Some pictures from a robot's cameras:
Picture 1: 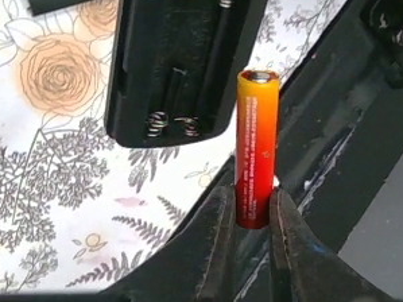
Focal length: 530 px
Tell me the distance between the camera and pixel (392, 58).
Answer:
Approx. 37.1 cm.
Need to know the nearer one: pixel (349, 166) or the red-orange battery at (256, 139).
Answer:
The red-orange battery at (256, 139).
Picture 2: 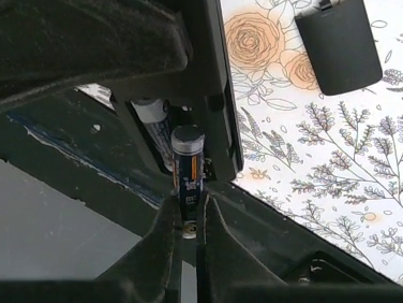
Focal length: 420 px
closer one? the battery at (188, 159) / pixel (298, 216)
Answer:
The battery at (188, 159).
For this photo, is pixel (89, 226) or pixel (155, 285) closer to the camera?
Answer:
Pixel (155, 285).
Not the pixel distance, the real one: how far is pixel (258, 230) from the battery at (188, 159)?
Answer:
Approx. 26.6 cm.
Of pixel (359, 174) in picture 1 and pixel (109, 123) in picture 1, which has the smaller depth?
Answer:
Pixel (109, 123) in picture 1.
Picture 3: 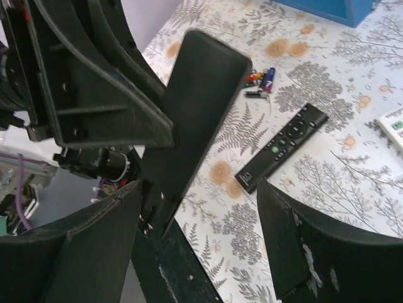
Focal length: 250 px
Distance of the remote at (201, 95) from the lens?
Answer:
Approx. 12.7 cm.
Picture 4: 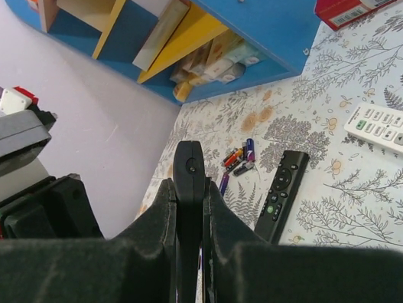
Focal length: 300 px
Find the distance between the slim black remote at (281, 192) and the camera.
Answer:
Approx. 36.7 cm.
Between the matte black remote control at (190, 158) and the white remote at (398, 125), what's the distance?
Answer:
Approx. 22.9 cm.
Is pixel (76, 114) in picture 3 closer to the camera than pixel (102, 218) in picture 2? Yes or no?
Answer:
Yes.
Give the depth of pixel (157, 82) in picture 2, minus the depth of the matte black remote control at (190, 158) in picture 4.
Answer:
-2.1 cm.
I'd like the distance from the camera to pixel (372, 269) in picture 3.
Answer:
Approx. 5.2 cm.
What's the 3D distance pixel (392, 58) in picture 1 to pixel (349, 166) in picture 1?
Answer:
Approx. 8.5 cm.
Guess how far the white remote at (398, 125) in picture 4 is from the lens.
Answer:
Approx. 26.8 cm.
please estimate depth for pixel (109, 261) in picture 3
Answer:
Approx. 9.7 cm.
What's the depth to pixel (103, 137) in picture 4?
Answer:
Approx. 81.4 cm.
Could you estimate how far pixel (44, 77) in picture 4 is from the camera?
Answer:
Approx. 74.5 cm.
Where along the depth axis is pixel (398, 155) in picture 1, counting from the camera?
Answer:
Approx. 39.6 cm.
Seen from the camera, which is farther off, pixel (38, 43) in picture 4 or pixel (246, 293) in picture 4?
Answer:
Pixel (38, 43) in picture 4.
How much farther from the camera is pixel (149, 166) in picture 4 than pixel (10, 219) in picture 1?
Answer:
59.7 cm.
